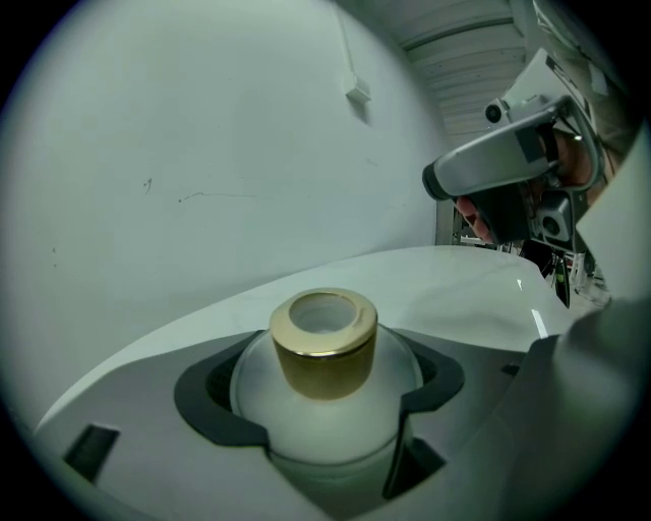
what depth is the spot at pixel (342,243) at
In centimeters, please. Number only.
44.4

What depth would a depth sensor at the camera report for the spot at pixel (228,173) in centimeters? Number only.
23.4

which of the spot at pixel (373,209) and the spot at pixel (298,273) does the camera see from farther away
spot at pixel (373,209)

Which is farther out, the spot at pixel (241,280) or the spot at pixel (337,252)?
spot at pixel (337,252)

